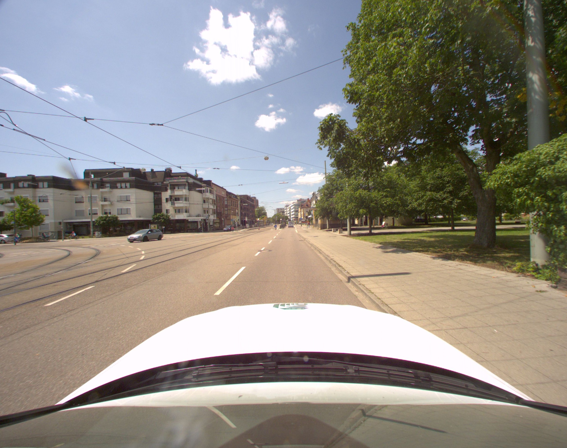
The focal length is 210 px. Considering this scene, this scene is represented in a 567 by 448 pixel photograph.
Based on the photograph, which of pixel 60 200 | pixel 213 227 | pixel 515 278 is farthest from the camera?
pixel 213 227

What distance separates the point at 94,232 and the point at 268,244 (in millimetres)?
40612

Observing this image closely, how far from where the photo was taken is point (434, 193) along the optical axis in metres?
20.5

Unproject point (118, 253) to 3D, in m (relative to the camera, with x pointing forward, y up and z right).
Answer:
(13.99, -1.99, -11.15)

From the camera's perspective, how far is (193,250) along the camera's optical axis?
45.8 ft

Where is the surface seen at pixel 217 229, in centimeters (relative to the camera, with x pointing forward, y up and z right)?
(6606, -218, -2174)

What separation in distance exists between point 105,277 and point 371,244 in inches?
474

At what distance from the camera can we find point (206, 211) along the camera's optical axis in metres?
59.1

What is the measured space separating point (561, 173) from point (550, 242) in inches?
51.0

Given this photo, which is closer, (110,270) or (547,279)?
(547,279)

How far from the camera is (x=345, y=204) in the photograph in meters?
20.3

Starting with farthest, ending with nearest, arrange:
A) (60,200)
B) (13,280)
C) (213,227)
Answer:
(213,227), (60,200), (13,280)

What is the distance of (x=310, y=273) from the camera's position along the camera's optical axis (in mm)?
6443

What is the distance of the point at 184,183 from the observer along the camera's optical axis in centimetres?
5104

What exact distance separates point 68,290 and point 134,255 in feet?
24.6

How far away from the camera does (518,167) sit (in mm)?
3565

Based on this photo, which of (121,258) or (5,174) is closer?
(121,258)

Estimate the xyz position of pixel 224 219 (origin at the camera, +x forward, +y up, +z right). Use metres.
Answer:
(74.92, 1.30, -22.30)

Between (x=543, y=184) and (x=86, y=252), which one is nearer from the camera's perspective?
(x=543, y=184)

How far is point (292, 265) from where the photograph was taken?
308 inches

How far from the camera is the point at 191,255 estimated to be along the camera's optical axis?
1158 centimetres

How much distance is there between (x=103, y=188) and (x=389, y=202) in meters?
56.3

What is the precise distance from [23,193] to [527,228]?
224ft
